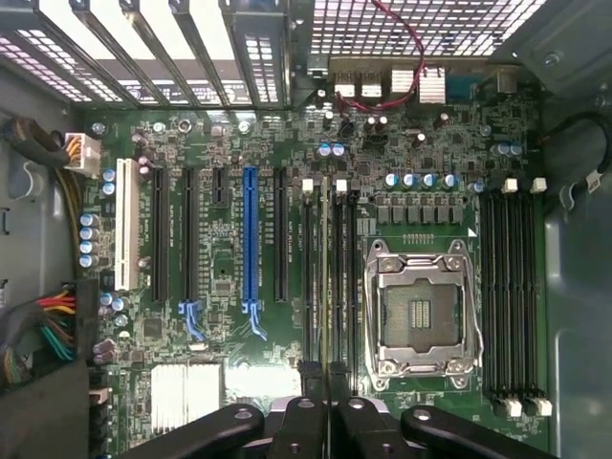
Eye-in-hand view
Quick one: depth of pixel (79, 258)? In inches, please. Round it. around 10 inches
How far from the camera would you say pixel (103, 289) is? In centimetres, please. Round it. around 25 centimetres
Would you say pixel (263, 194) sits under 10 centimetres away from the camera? no
